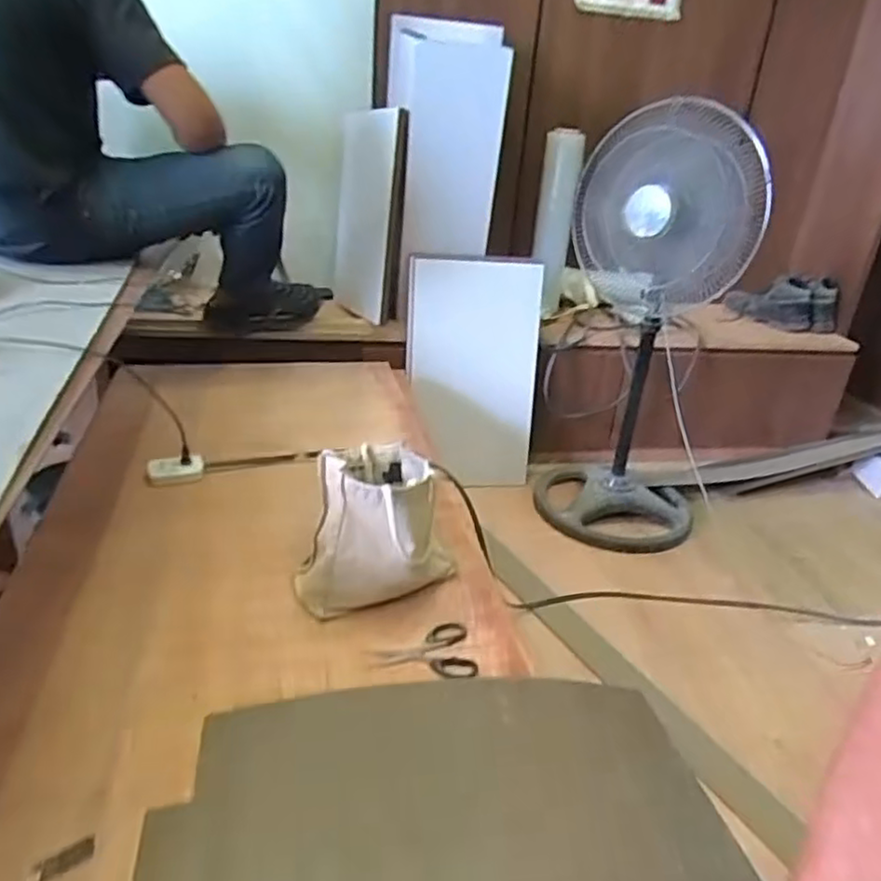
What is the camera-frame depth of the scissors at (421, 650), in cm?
79.8
